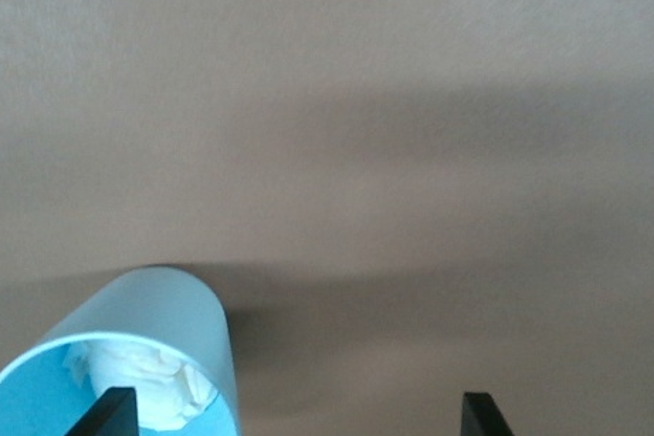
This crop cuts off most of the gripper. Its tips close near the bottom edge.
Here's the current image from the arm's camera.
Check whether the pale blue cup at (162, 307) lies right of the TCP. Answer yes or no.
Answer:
No.
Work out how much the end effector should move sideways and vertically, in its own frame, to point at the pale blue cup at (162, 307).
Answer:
Left 4.8 cm, then up 2.8 cm.
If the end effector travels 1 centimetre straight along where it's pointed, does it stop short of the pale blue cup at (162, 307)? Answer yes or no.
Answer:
Yes.
